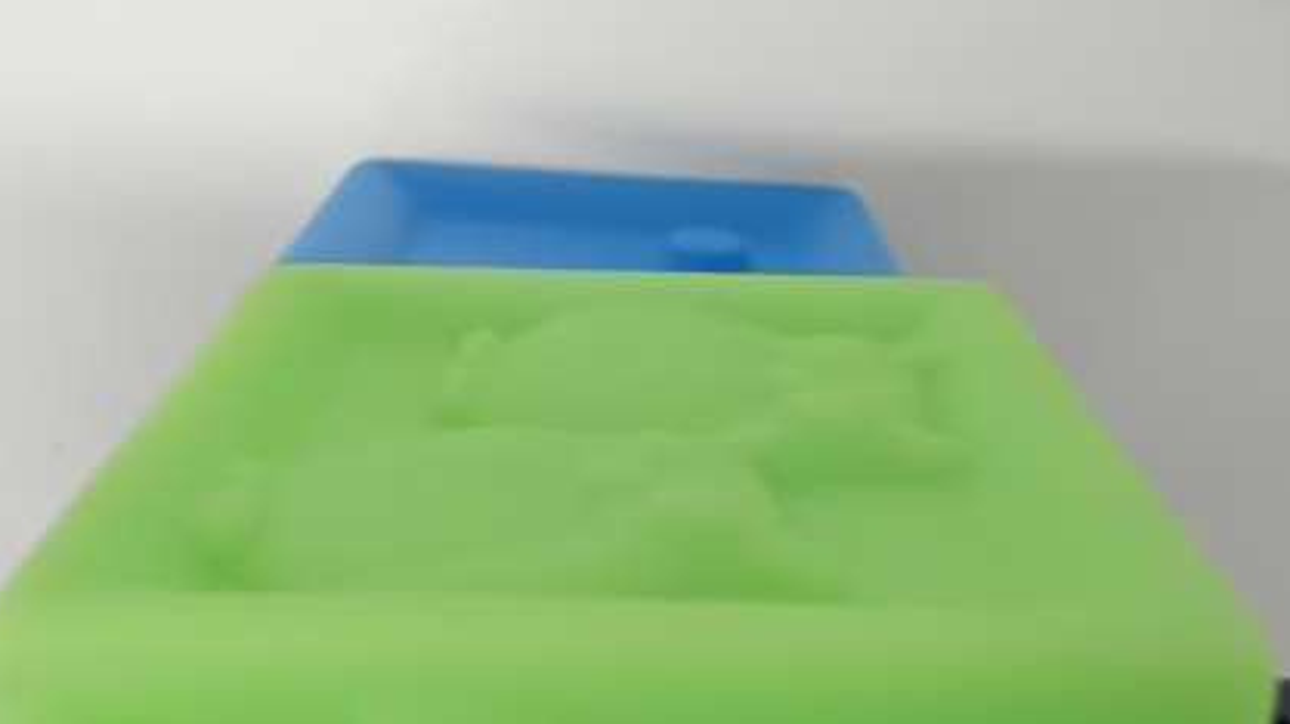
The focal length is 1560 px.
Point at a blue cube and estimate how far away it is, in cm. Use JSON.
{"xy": [394, 208], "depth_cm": 15.5}
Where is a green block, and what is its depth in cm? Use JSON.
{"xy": [533, 651], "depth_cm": 6.9}
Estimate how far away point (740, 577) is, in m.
0.075
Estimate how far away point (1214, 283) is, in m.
0.170
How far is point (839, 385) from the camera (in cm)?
9.4
